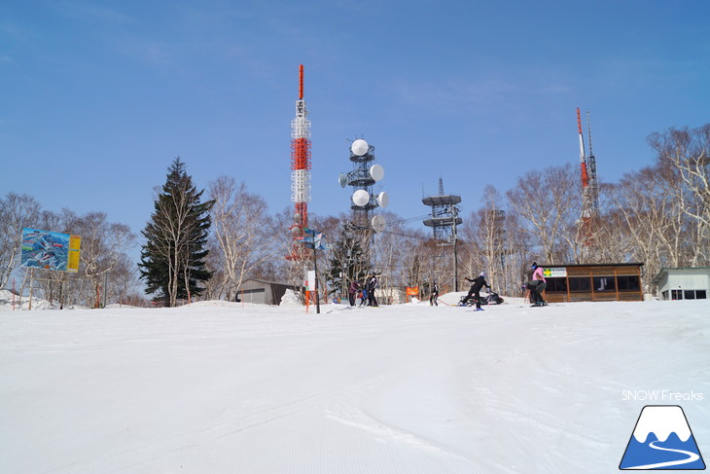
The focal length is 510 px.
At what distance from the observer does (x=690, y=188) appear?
34.8 metres

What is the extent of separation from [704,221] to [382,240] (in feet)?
92.2

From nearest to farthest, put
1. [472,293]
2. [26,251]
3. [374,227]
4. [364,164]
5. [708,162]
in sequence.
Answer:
[472,293]
[26,251]
[708,162]
[374,227]
[364,164]

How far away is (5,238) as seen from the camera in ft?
127

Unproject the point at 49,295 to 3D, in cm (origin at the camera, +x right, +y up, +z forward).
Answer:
(-2574, -491, 4312)

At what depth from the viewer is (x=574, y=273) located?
28719 millimetres

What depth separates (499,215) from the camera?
4819cm

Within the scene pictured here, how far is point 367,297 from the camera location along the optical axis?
27641 millimetres

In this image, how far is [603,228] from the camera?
42.0 metres

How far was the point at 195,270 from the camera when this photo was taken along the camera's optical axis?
135 ft

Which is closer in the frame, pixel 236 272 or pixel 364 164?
pixel 236 272

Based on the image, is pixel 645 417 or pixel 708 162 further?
pixel 708 162

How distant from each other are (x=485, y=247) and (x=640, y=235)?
12791 mm

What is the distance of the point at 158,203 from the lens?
131ft

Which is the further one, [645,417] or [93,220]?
[93,220]

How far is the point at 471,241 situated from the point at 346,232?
12.9m

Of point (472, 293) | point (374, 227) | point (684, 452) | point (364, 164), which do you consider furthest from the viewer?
point (364, 164)

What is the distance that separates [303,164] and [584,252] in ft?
95.6

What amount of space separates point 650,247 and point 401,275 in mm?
23974

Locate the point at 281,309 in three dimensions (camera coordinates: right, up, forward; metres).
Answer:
(-3.45, -3.43, 24.08)

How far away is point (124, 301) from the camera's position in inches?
2746

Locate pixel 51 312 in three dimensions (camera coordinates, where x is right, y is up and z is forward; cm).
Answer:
(-1028, -257, 1733)

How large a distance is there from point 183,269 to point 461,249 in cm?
3151
